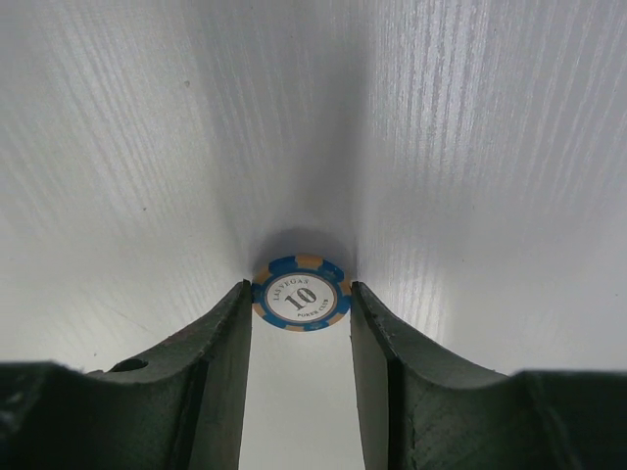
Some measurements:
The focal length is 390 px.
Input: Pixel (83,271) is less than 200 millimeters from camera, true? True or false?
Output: true
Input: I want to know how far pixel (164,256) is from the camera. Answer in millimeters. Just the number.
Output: 148
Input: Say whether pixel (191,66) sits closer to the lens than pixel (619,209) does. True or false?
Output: true
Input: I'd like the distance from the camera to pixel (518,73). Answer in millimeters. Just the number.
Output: 105
